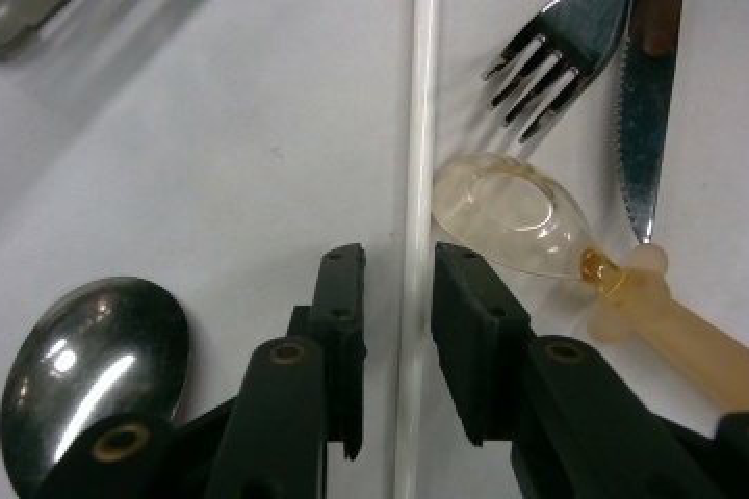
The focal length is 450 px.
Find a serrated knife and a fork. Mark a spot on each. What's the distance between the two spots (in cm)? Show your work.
Serrated knife: at (648, 69), depth ≈ 11.9 cm
Fork: at (564, 44), depth ≈ 12.4 cm
Gap across the image ≈ 2.2 cm
Depth gap = 12.4 − 11.9 = 0.5 cm
Straight-line distance = √(gap across the image² + depth gap²) = √(2.2² + 0.5²) = 2.3 cm
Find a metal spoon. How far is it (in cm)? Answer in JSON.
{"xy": [100, 364], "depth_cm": 10.0}
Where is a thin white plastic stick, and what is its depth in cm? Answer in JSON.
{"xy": [419, 219], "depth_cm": 11.7}
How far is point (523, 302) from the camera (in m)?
0.117
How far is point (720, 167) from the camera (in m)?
0.126
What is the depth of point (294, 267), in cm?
11.4
